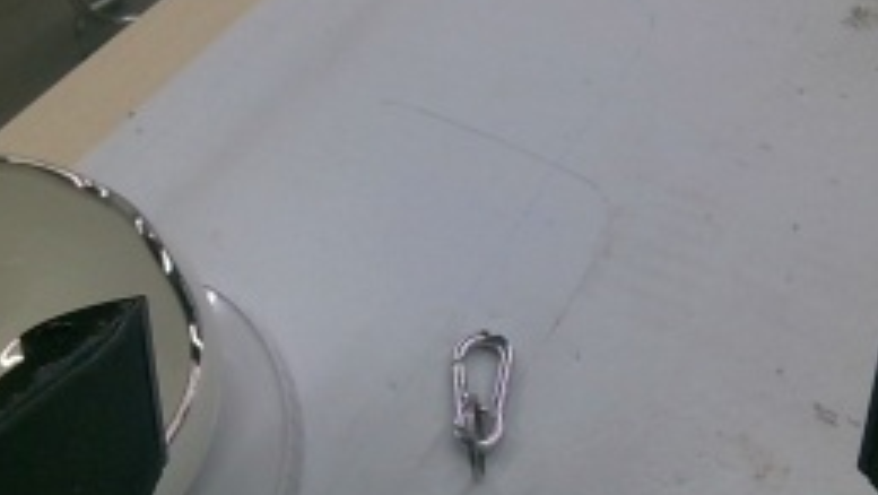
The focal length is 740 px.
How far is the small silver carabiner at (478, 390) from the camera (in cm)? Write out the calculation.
True size ≈ 5.1 cm
Endpoints: (469, 461), (486, 330)
Apparent size = √((486 - 469)² + (461 - 330)²) = 132 px
Distance from the camera = focal length · true size / apparent size = 740 · 5.1 / 132 = 28.6 cm
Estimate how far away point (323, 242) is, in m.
0.317
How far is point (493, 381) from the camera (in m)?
0.278
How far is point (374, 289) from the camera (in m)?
0.303
